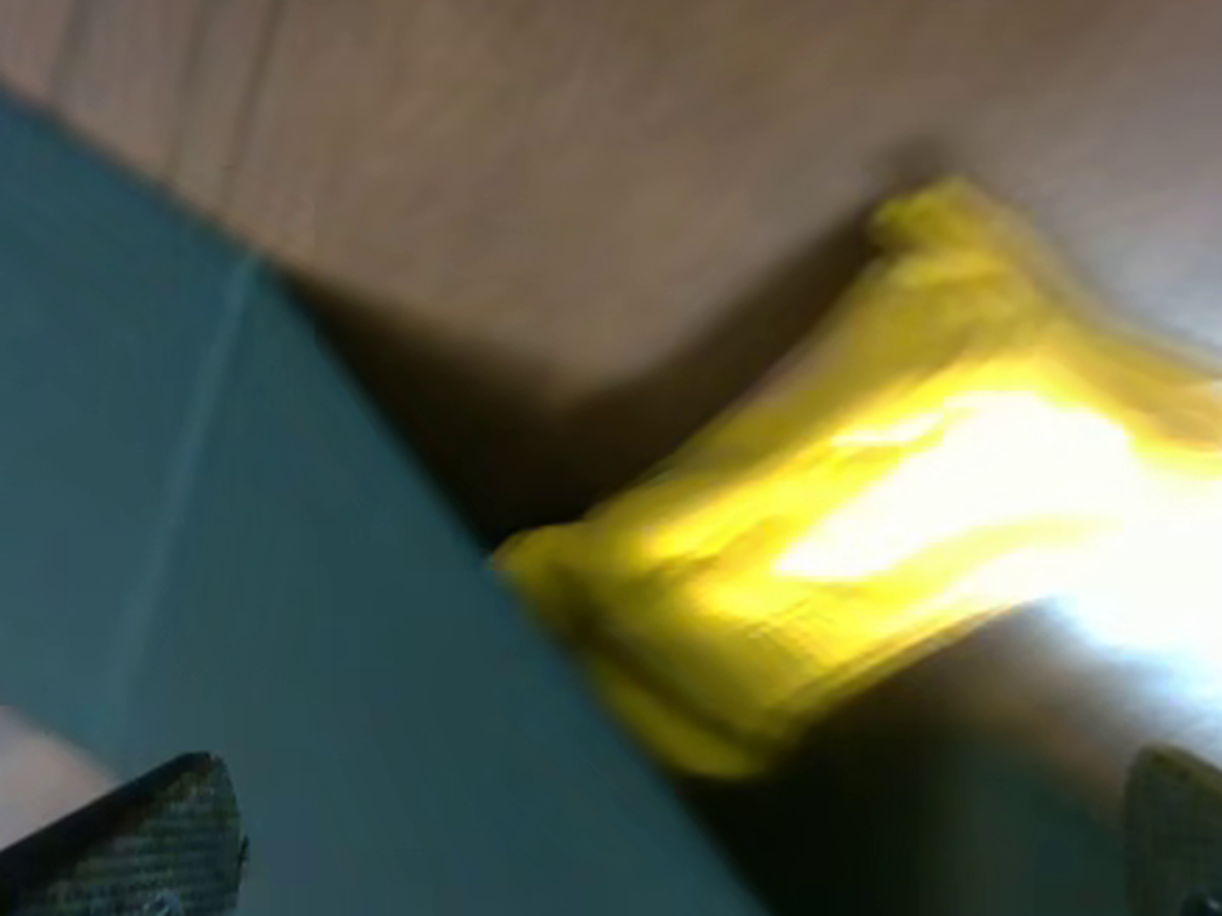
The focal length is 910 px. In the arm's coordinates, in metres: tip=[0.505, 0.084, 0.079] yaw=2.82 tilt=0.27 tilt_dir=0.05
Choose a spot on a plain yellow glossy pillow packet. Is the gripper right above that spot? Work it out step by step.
Plain yellow glossy pillow packet: at (984, 425)
Where the gripper would land: (775, 485)
Offset right in the picture ≈ 0.033 m
Offset up in the picture ≈ 0.013 m
Picture right, in the arm's axes = (cos(yaw), sin(yaw)) = (cos(2.82), sin(2.82)) = (-0.949, 0.316)
Picture up, in the arm's axes = (-sin(yaw), cos(yaw)) = (-0.316, -0.949)
Move = offset right × picture right + offset up × picture up = 0.033 × (-0.949, 0.316) + 0.013 × (-0.316, -0.949) = (-0.035, -0.002) m
Goal = tip + move = (0.505, 0.084) + (-0.035, -0.002) = (0.470, 0.082) m
Distance to move = √((-0.035)² + (-0.002)²) = 0.035 m
Lined up (within 0.02 m)? 0.035 ≥ 0.02, so no
